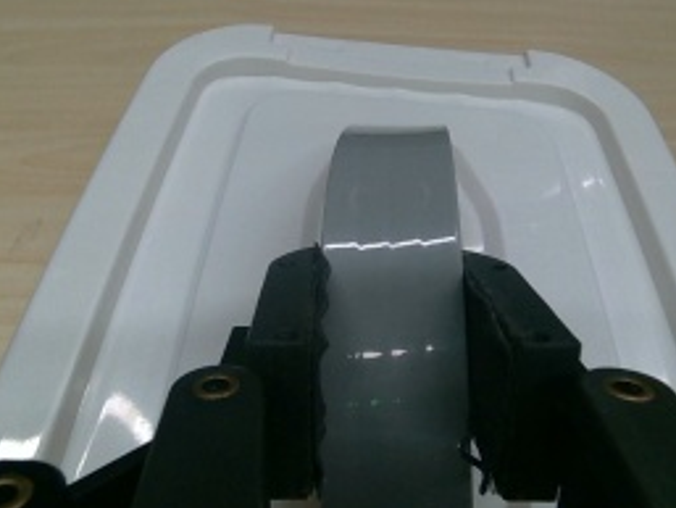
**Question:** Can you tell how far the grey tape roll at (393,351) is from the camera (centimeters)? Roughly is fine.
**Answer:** 10

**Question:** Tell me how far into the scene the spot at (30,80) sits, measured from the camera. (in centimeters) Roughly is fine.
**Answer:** 26

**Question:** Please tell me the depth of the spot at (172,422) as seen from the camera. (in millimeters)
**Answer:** 64

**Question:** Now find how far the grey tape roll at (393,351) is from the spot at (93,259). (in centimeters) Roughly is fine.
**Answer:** 13

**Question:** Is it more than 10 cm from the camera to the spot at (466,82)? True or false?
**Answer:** true

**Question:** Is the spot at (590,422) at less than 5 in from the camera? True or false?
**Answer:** true

